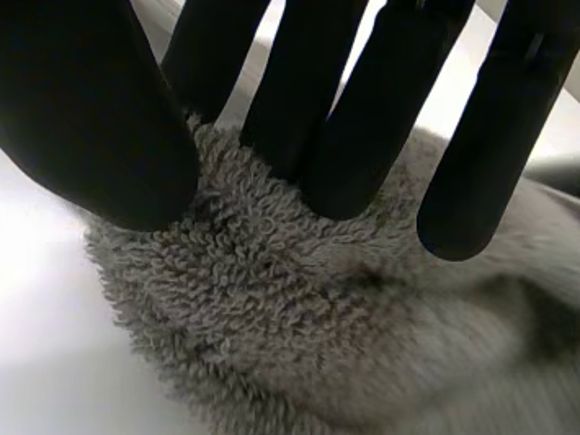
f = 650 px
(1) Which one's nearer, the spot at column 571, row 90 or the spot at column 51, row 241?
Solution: the spot at column 51, row 241
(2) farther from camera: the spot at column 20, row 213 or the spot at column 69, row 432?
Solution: the spot at column 20, row 213
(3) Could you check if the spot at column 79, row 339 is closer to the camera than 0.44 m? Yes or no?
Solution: Yes
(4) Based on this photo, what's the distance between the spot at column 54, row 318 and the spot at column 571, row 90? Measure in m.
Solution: It comes to 0.614 m.
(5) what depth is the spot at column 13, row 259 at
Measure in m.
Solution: I'd estimate 0.250 m.
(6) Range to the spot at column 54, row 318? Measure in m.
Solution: Somewhere near 0.241 m.
